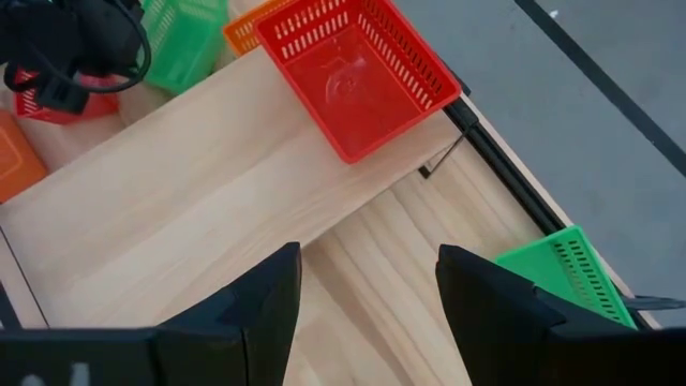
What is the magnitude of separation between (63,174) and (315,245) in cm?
28.0

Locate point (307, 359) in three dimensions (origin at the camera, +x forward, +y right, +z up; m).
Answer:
(0.427, -0.040, -0.204)

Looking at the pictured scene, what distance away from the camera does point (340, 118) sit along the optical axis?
0.34m

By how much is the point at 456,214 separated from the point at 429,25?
1.33m

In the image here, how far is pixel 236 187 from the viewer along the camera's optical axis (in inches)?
13.07

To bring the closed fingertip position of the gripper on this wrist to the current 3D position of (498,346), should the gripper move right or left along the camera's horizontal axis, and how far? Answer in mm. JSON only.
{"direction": "right", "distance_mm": 23}

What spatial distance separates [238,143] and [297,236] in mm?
111

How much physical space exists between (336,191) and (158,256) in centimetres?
17.5

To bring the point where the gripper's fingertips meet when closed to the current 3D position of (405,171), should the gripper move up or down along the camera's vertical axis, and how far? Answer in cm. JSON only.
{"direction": "up", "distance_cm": 4.1}

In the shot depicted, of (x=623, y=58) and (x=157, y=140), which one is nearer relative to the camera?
(x=157, y=140)

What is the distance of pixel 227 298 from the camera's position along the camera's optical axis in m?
0.07

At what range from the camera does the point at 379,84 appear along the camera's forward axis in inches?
13.44

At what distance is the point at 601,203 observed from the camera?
1357 mm

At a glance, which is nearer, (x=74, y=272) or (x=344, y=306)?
(x=74, y=272)

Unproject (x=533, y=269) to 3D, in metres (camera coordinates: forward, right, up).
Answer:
(0.445, 0.250, -0.097)

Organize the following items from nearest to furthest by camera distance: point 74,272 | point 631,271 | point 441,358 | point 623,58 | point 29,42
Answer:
point 29,42, point 74,272, point 441,358, point 631,271, point 623,58

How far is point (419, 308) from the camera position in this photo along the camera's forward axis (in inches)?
17.33

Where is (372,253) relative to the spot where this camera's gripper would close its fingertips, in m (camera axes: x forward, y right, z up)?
(0.344, 0.033, -0.058)

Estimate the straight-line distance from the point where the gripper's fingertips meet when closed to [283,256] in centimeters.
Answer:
3.1

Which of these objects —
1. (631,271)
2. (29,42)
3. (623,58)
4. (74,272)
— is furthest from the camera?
(623,58)

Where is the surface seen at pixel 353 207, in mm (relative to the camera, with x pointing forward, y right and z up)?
(324, 13, -12)

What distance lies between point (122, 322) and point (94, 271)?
0.178 feet

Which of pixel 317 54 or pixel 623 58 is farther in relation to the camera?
pixel 623 58

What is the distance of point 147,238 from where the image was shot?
0.32 metres

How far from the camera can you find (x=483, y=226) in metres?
0.46

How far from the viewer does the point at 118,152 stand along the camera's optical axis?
34.0 cm

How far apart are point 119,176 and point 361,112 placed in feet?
0.80
